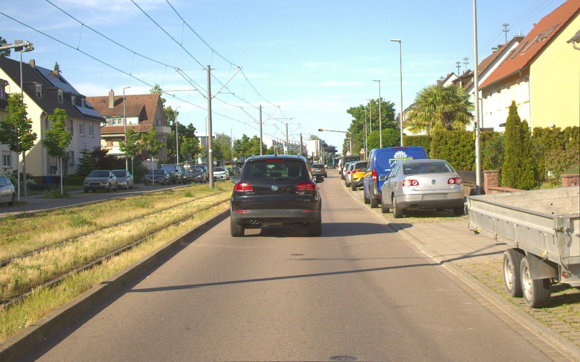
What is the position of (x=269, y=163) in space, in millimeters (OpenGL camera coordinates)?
(-357, 257, -19986)

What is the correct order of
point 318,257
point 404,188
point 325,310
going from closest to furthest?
point 325,310 < point 318,257 < point 404,188

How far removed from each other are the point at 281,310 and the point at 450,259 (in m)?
5.54

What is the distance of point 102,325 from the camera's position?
964 centimetres

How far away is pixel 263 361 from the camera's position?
794cm

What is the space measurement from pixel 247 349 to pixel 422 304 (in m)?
3.18

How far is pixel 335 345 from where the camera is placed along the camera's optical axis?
8.70 meters

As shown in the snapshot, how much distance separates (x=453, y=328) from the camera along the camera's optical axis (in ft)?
30.9

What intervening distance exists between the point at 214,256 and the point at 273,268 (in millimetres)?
2305

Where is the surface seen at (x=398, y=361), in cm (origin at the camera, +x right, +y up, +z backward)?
(85, -141, -795)

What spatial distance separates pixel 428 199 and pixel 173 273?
40.5ft

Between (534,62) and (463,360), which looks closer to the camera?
(463,360)

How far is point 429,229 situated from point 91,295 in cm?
1155

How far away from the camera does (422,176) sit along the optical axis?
25.5m

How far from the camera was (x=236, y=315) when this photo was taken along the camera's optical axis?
33.9 ft

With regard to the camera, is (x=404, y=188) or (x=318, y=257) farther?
(x=404, y=188)

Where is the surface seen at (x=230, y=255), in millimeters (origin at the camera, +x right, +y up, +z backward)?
(-944, -1273, -16856)

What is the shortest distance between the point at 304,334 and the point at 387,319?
121 cm

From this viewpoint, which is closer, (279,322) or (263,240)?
(279,322)

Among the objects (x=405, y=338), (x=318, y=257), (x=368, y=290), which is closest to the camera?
(x=405, y=338)

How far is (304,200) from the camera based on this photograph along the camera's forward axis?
19.8m

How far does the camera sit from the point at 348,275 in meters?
13.9

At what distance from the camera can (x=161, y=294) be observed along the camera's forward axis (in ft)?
39.3
